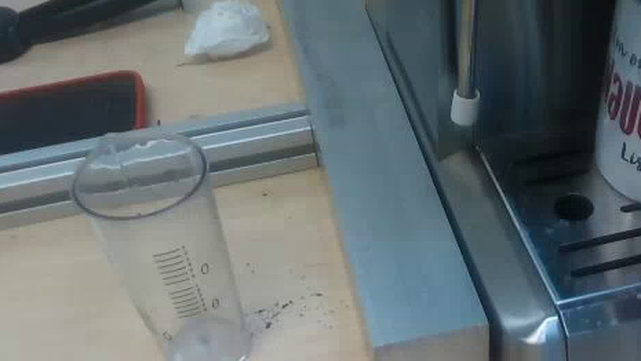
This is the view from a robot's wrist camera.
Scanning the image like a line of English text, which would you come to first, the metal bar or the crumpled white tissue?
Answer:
the crumpled white tissue
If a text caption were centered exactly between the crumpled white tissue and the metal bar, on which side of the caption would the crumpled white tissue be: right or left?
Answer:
left
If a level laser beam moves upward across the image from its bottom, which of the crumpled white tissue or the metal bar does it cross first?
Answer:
the metal bar
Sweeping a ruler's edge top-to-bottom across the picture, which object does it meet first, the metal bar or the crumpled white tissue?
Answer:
the crumpled white tissue
